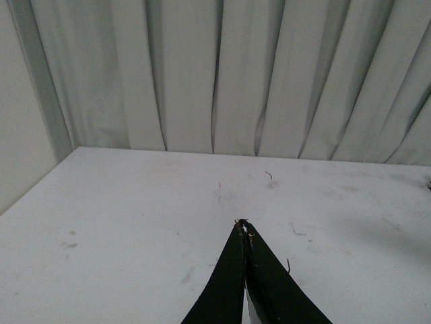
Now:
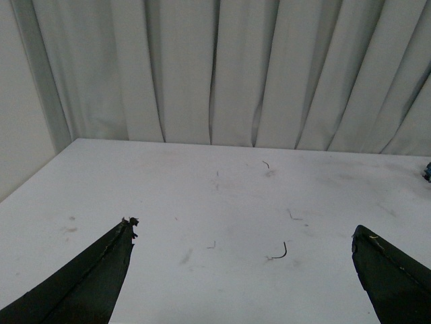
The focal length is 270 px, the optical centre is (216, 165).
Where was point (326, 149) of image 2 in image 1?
[330, 158]
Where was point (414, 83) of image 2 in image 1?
[420, 93]
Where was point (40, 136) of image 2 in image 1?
[41, 147]
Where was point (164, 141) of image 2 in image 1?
[166, 150]
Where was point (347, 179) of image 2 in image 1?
[351, 191]
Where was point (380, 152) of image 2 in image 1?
[385, 161]
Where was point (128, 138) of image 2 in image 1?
[129, 147]
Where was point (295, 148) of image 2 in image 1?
[299, 157]
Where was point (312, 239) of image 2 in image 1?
[316, 256]
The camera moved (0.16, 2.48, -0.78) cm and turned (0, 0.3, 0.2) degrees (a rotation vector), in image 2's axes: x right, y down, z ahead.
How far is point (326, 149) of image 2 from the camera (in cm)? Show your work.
Match in image 1: (330, 158)
Lens distortion: small
Without the rotation = (330, 158) rotated by (0, -0.3, -0.2) degrees = (328, 158)
Parallax in y = 158 - 149 = 9 px, too small to triangulate
Depth by eye: about 71.9 cm
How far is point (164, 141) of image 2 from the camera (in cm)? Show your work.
Match in image 1: (166, 150)
Lens distortion: small
Without the rotation = (166, 150) rotated by (0, -0.3, -0.2) degrees = (164, 150)
Parallax in y = 150 - 141 = 9 px, too small to triangulate
Depth by eye: about 72.1 cm
